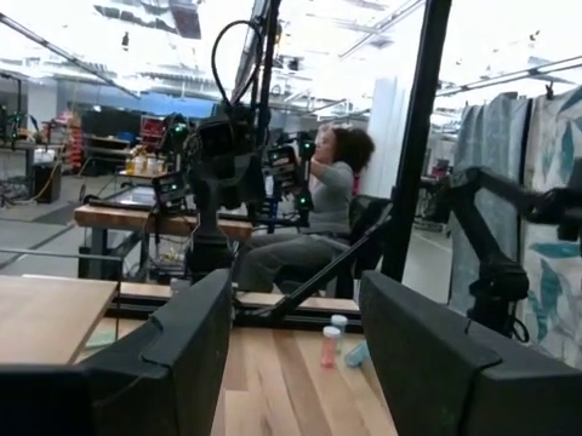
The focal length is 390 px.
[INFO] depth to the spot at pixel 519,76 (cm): 396
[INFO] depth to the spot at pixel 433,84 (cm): 72
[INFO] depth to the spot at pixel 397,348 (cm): 8
